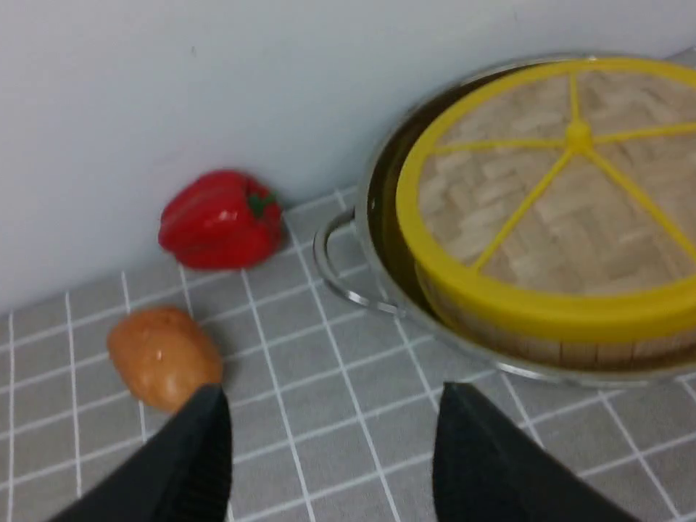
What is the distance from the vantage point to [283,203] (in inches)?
20.71

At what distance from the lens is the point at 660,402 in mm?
386

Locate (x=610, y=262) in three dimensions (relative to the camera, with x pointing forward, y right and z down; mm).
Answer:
(330, 129, 1)

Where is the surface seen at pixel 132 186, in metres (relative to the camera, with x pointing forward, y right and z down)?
(0.462, -0.154, -0.053)

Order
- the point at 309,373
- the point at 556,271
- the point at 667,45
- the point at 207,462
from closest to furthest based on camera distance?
1. the point at 207,462
2. the point at 556,271
3. the point at 309,373
4. the point at 667,45

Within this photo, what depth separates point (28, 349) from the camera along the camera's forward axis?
47.5cm

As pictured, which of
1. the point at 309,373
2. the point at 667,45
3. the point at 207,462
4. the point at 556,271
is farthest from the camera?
the point at 667,45

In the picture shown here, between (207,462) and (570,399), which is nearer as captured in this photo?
(207,462)

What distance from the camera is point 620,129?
0.378 meters

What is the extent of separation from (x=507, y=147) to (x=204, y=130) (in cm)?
20.4

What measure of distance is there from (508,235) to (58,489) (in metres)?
0.316

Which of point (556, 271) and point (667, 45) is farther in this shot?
point (667, 45)

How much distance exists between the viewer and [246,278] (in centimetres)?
48.3

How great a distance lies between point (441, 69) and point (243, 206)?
185mm

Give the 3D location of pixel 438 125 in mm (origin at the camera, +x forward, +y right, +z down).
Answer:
(430, 58, -88)

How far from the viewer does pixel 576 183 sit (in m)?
0.354

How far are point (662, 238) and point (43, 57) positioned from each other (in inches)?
14.17

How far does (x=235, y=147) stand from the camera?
47.0cm

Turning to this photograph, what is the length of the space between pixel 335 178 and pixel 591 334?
256 millimetres

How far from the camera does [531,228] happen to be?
35.1cm

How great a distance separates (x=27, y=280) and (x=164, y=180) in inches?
5.49

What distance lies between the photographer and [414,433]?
0.395 meters
